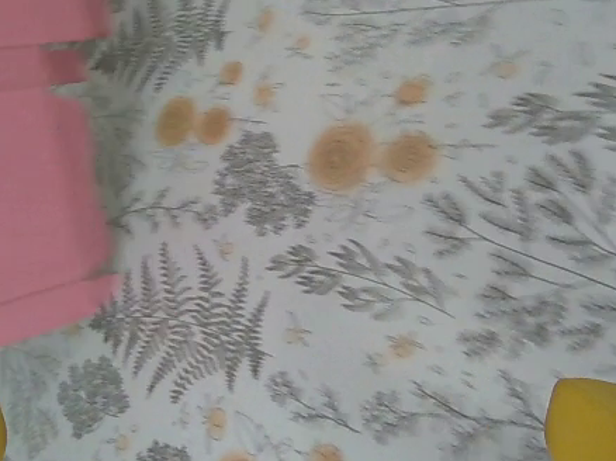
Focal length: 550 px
Estimate how far from the lens the surface at column 86, row 207 is. Report lengths in centimetres. Answer in a sentence. Answer: Relative to the camera, the surface at column 86, row 207 sits at a depth of 34.5 cm.
What's the z-distance of the surface at column 197, row 187 from the camera? Report lengths in centimetres. Answer in a sentence. Answer: The z-distance from the camera to the surface at column 197, row 187 is 37.1 cm.
Determine the distance from the surface at column 135, row 90 to the surface at column 86, row 207. Report lengths in centimetres. Answer in a sentence. Answer: Going straight from the surface at column 135, row 90 to the surface at column 86, row 207 covers 13.3 cm.
How far off is the surface at column 56, row 137 from whoever took this picture? Report lengths in centimetres. Answer in a sentence. Answer: The distance from the camera to the surface at column 56, row 137 is 32.0 cm.
Measured from the camera, is the surface at column 135, row 90 farther than the surface at column 203, row 290? Answer: yes
